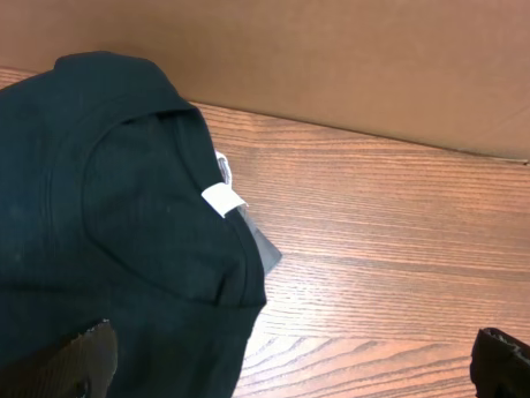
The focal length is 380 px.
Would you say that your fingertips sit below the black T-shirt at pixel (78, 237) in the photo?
yes

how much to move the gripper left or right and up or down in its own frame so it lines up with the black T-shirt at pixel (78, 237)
left by 0.146 meters; down by 0.055 meters

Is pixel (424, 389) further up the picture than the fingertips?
no

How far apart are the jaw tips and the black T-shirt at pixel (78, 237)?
0.213 meters

